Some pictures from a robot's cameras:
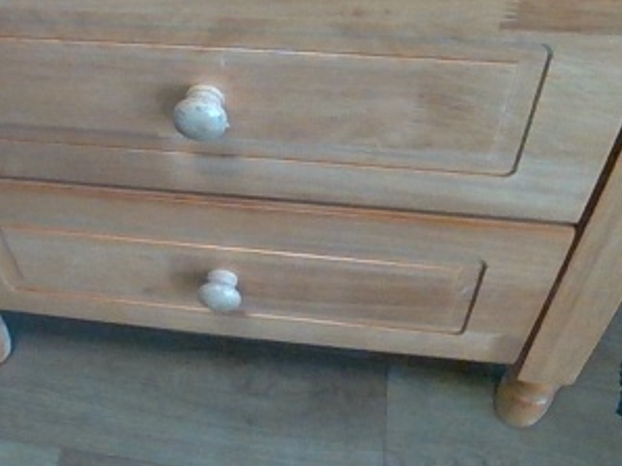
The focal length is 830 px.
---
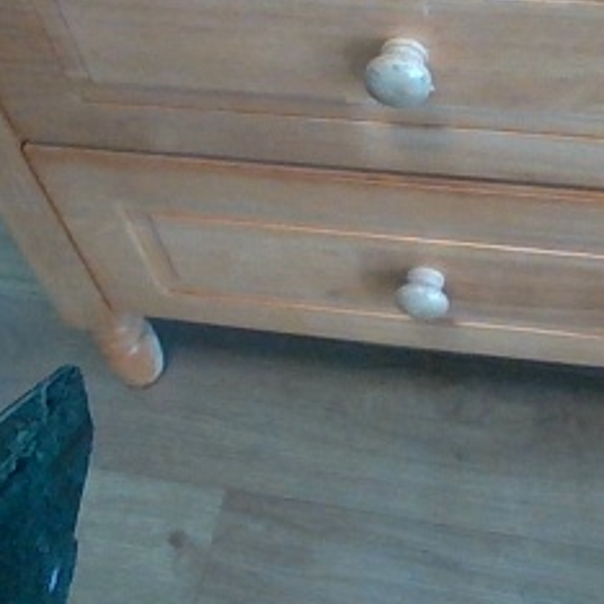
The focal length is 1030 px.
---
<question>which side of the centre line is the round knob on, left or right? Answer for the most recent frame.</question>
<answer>right</answer>
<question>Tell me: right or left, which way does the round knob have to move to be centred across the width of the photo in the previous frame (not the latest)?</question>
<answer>right</answer>
